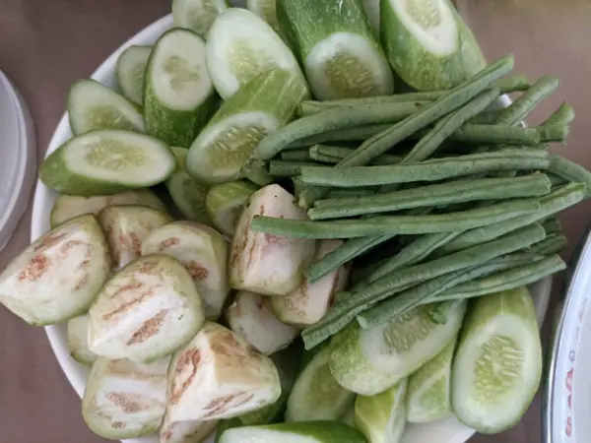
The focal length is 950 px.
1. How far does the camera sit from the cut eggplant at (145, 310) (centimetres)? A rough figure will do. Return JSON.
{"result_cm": 40}
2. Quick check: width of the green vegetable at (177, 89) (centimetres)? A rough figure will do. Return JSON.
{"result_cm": 3}
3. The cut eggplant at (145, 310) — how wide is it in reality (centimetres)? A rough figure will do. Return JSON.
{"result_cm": 4}
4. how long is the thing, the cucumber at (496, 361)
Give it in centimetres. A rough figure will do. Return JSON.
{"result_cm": 6}
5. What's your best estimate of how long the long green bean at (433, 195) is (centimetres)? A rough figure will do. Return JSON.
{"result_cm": 10}
